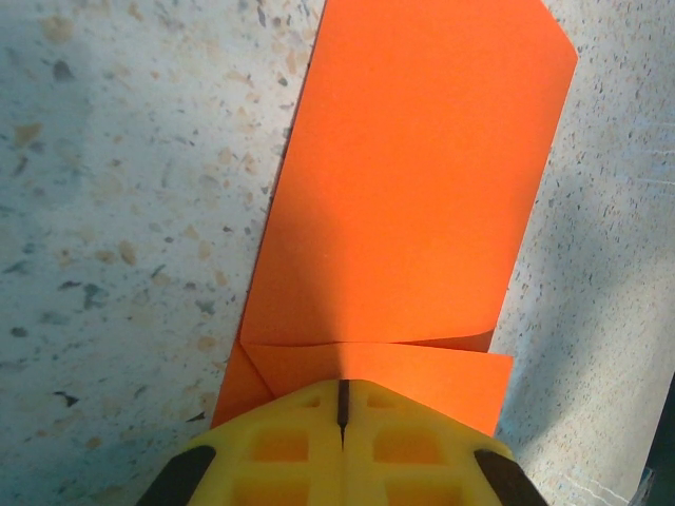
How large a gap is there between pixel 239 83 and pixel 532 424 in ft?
0.645

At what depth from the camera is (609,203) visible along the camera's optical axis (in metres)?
0.190

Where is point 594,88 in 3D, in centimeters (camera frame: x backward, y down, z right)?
(-15.0, -6.1, 9.5)

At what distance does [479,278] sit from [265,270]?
2.95 inches

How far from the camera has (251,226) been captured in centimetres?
7.1

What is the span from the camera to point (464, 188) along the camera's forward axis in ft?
0.354

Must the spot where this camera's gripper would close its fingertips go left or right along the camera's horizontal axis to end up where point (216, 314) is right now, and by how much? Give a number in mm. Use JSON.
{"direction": "left", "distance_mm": 22}

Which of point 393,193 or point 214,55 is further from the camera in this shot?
point 393,193

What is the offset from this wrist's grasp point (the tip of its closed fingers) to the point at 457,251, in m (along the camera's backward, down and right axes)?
(-0.020, -0.035, 0.032)

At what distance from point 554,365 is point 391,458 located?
150 millimetres

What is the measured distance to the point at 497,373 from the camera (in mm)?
148

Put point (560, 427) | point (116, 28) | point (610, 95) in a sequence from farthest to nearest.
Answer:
point (560, 427), point (610, 95), point (116, 28)

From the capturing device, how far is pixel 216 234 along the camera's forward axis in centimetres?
6.7

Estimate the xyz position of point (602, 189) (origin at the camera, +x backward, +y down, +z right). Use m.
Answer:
(-0.179, -0.028, 0.117)

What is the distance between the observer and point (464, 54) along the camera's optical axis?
97 mm

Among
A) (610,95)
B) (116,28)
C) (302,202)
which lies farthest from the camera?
(610,95)

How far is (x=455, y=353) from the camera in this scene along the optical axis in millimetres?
125

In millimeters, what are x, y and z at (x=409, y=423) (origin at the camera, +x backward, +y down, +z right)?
(-71, 30, 13)

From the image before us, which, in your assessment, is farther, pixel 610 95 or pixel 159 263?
pixel 610 95

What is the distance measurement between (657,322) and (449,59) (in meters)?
0.354

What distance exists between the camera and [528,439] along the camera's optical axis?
0.191 m

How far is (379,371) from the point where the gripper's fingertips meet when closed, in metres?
0.014

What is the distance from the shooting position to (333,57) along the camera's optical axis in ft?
0.241

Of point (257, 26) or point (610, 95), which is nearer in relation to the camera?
point (257, 26)

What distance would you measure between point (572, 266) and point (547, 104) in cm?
7.9

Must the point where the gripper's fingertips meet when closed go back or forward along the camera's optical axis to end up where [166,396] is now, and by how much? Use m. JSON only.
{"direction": "back", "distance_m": 0.026}
